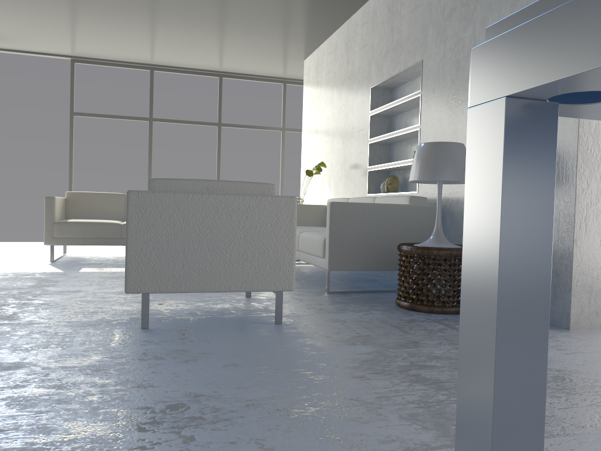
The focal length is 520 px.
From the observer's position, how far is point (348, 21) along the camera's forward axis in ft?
17.5

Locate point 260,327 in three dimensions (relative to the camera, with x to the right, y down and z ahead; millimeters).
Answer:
(-178, 457, 2336)

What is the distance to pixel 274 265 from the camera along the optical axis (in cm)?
237

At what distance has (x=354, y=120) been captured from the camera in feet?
16.8

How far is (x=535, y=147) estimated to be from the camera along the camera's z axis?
2.74 ft

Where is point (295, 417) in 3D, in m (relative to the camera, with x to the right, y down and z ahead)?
(-0.01, 0.49, 1.33)

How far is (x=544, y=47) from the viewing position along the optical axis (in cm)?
74

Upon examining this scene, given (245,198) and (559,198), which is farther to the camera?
(559,198)

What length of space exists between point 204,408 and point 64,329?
1097 mm

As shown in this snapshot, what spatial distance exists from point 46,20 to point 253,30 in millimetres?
2228

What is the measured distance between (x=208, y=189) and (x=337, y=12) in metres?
3.52

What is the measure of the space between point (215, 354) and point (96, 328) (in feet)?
2.18

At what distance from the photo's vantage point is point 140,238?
220 cm

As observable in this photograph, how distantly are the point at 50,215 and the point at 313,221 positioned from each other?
2.41 metres

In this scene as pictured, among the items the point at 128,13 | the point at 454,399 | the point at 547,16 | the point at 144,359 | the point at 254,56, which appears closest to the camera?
the point at 547,16

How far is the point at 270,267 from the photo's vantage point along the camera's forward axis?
2.37 meters

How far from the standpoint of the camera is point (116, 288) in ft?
10.8

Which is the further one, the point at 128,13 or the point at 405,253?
the point at 128,13

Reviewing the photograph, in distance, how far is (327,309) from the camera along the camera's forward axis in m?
2.82

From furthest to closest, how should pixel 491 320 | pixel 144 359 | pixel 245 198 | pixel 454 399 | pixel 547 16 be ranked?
pixel 245 198, pixel 144 359, pixel 454 399, pixel 491 320, pixel 547 16

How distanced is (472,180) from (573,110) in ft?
0.72

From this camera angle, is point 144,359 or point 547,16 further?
point 144,359

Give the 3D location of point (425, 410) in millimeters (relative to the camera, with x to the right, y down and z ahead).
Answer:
(337, 498, 1401)
